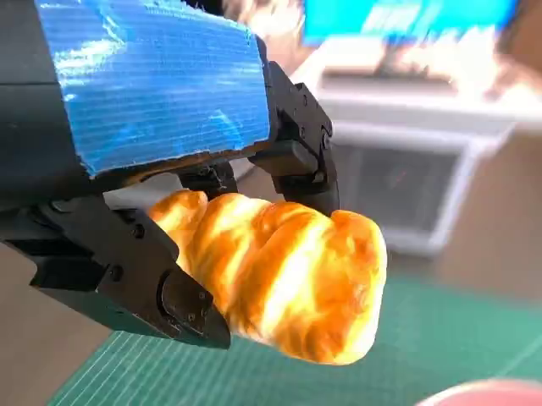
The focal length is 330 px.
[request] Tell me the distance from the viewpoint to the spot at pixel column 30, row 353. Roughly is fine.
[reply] 29 cm
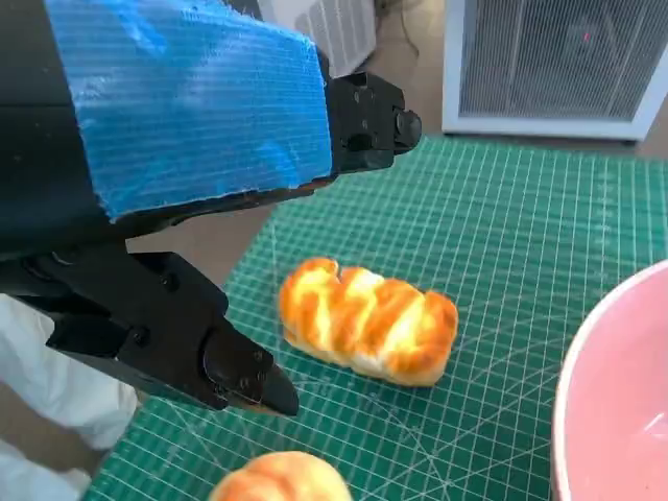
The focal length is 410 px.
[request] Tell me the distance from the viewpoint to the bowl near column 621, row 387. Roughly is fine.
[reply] 18 cm
